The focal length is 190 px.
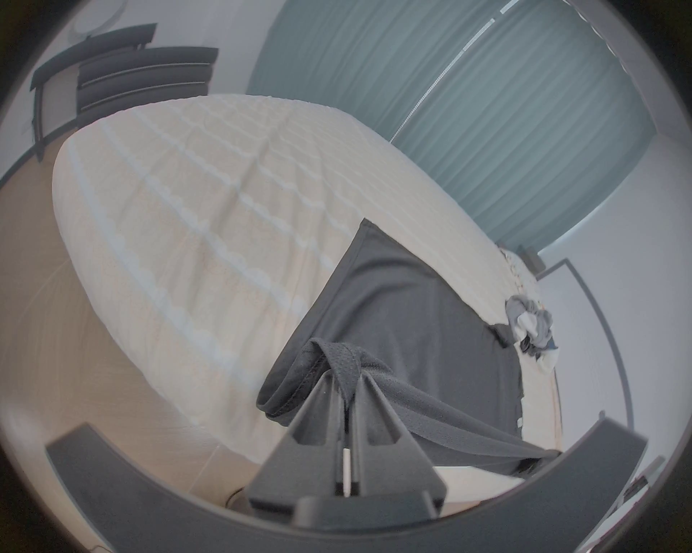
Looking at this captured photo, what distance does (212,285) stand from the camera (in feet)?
0.482

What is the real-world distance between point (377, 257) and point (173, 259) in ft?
0.836

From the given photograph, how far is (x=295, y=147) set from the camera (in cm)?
35.2

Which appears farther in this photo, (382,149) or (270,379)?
(382,149)

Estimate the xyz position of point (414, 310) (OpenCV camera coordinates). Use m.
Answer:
(0.103, 0.051, 0.269)

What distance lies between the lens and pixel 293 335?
0.537ft

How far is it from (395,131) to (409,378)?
1.703m

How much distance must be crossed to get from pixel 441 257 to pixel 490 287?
0.323 m

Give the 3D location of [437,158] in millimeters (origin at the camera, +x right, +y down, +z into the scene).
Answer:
(745, -960, 1275)

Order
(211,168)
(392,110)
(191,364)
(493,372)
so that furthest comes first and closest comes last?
1. (392,110)
2. (493,372)
3. (211,168)
4. (191,364)

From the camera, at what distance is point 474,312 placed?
14.97 inches

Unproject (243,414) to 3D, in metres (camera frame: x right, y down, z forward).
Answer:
(-0.080, 0.108, 0.114)

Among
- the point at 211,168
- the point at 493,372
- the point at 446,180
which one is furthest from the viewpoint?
the point at 446,180

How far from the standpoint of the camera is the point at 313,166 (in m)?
0.339

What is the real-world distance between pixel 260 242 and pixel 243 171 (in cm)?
13.7

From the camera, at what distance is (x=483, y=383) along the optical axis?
0.261 meters

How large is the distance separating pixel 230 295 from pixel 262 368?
0.071m

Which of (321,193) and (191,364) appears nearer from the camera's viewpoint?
(191,364)

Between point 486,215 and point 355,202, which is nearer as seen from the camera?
point 355,202

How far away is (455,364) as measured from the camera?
246 mm

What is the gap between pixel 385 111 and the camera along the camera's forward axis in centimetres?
116.7

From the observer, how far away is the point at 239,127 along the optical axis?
0.293 m

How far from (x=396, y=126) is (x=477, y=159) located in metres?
0.701
